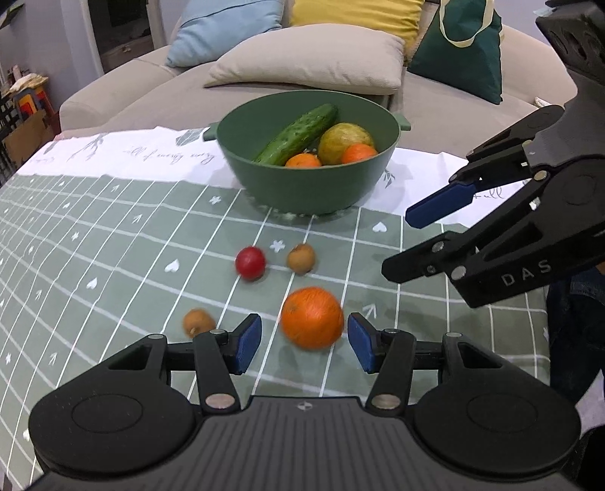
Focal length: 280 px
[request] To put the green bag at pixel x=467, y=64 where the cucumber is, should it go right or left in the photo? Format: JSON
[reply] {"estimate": "left"}
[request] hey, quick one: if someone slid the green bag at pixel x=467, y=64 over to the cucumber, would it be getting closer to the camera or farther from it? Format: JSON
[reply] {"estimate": "closer"}
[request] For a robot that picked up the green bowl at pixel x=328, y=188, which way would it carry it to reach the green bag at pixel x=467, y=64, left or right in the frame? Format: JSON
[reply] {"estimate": "right"}
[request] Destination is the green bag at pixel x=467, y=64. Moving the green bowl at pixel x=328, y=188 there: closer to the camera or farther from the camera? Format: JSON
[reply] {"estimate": "farther"}
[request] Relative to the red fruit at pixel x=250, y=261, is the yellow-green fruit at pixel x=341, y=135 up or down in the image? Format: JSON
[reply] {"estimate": "up"}
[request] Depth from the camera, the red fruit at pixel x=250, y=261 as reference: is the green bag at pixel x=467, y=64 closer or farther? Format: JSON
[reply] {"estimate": "farther"}
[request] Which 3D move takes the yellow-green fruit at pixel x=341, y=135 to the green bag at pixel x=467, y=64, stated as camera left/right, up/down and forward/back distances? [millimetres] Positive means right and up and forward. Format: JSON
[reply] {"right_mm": 352, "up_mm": 323, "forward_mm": 184}
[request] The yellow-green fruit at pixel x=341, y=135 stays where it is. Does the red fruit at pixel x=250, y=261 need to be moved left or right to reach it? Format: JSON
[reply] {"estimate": "right"}
